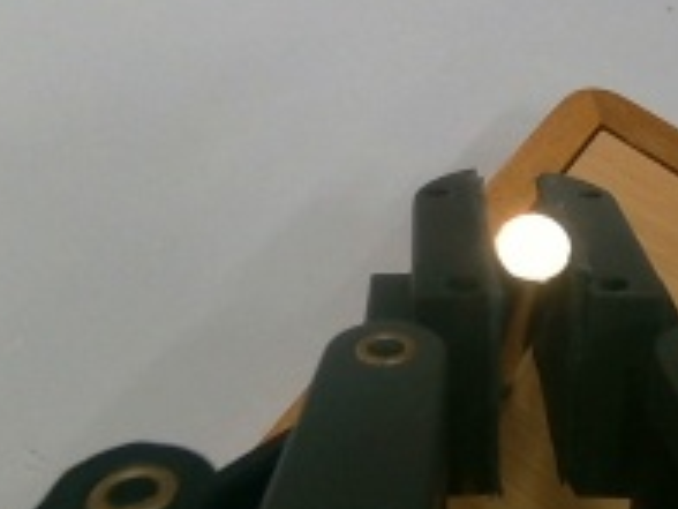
Operator: Does the spot at [347, 455] appear deeper in the image than the spot at [351, 261]?
Robot: No.
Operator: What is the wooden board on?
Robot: A plain pale grey surface.
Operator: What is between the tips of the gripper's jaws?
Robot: It is a small, round, very bright whitish object.
Operator: Compute the depth of the spot at [658, 365] in camera coordinates. Answer in cm.
Robot: Close to 7.0 centimeters.
Operator: what depth is the small pale round peg near [530, 247] at
Answer in cm.
Robot: 9.3 centimeters from the camera.
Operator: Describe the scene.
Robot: A dark gripper reaches in from the bottom, with a bright round object between its jaws. Beneath it on the right is a wooden board with a raised, rounded rim, and the rest of the view is a plain pale grey surface.
